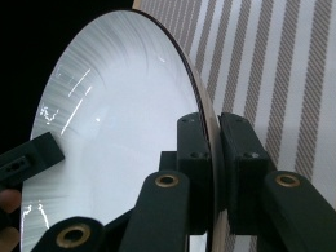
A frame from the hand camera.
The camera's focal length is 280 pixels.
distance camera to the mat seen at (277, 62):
191 millimetres
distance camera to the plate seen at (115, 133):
186 millimetres
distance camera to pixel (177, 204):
62 millimetres
